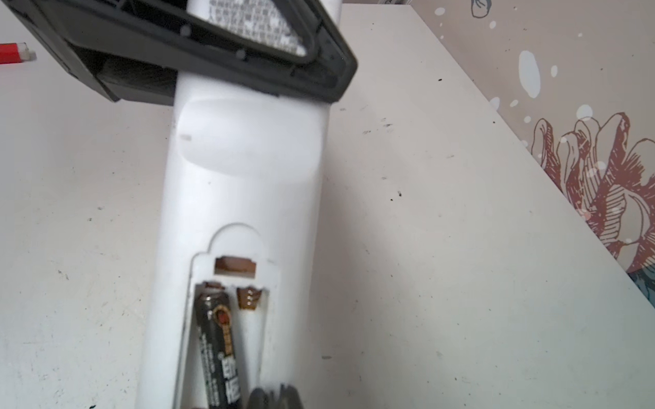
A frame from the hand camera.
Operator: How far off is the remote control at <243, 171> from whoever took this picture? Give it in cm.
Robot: around 9.9 cm
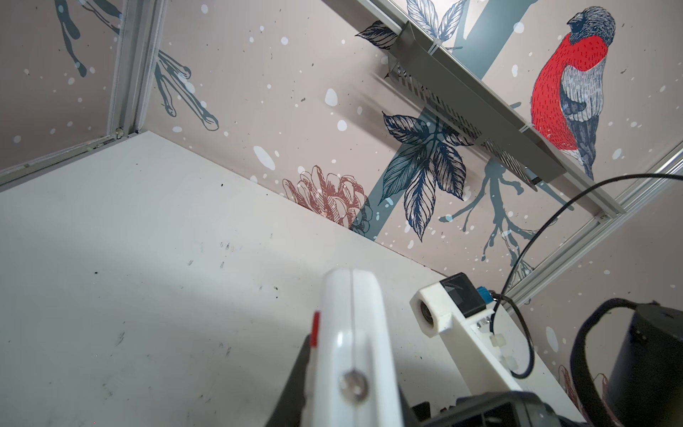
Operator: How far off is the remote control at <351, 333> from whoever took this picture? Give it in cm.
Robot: around 6.9 cm
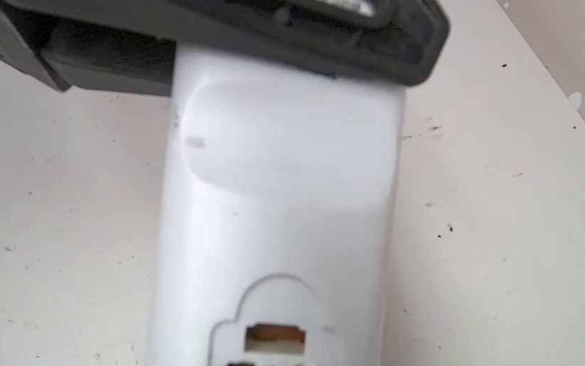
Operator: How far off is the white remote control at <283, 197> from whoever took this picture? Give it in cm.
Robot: around 9.5 cm
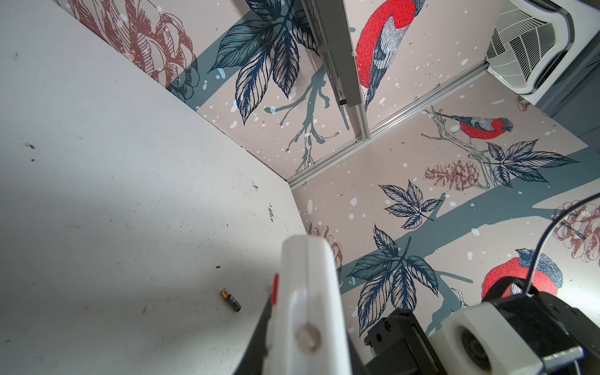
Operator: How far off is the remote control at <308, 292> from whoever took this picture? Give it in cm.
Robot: around 5.3 cm
